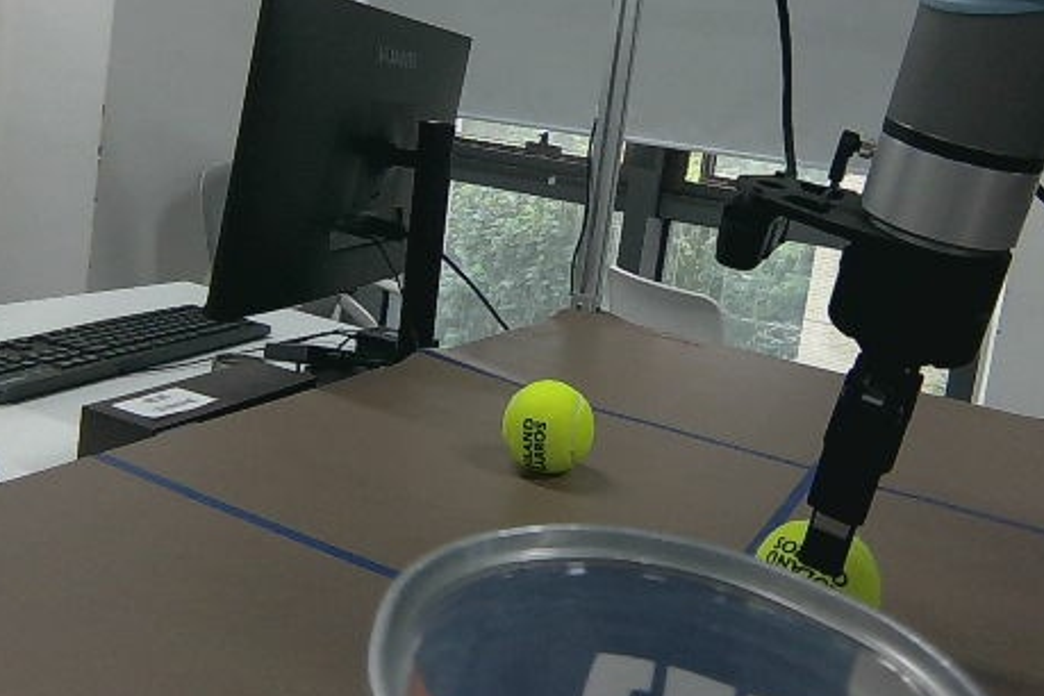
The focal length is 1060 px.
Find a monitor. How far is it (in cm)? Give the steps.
Pixel: (344, 135)
Opposite edges: (323, 297), (375, 11)
Span in pixels = √((375 - 323)² + (297 - 11)²) = 291 px
True span ≈ 31.1 cm
Distance from the camera = focal length · true span / span in pixels = 1060 · 31.1 / 291 = 113.3 cm
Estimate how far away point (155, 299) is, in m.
1.557
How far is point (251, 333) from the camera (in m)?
1.405
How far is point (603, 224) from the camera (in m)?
1.369
